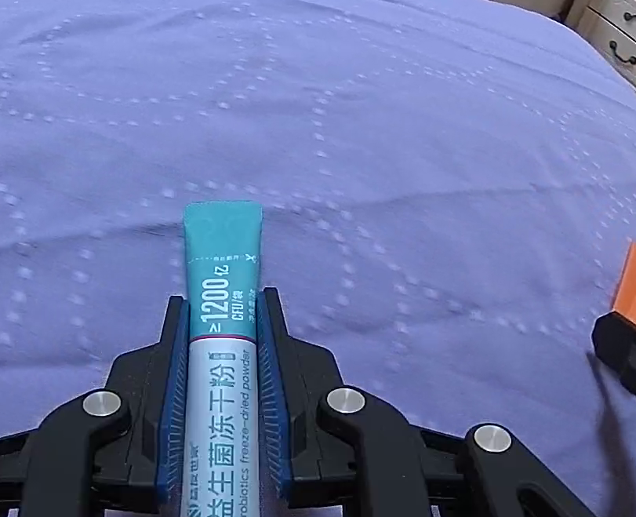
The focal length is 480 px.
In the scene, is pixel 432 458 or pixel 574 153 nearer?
pixel 432 458

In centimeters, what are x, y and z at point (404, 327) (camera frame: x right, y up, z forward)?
(2.8, -2.2, 15.1)

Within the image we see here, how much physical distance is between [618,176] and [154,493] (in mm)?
268

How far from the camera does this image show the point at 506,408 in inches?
5.62

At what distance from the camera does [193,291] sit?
0.394ft

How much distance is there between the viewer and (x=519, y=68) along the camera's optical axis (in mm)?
272

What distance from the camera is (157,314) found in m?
0.133

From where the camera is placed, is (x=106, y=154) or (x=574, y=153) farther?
(x=574, y=153)

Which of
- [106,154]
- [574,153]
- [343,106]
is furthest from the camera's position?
[574,153]

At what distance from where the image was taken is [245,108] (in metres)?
0.191

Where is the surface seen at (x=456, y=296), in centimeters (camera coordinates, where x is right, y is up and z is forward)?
(4.8, -1.4, 16.2)

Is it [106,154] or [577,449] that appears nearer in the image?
[577,449]

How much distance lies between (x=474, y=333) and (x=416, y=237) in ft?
0.135

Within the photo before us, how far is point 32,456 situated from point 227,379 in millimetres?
50

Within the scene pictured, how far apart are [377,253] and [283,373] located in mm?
84

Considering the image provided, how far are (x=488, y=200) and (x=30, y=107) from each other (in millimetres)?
195

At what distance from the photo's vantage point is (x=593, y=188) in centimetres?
21.9

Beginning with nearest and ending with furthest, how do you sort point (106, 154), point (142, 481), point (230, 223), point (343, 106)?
1. point (142, 481)
2. point (230, 223)
3. point (106, 154)
4. point (343, 106)

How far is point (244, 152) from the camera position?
17.7 centimetres

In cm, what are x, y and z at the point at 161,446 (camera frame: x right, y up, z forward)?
(-2.4, -3.1, 7.2)

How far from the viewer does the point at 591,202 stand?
21.2cm

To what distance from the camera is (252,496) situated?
0.309 feet

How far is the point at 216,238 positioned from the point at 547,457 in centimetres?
12.7
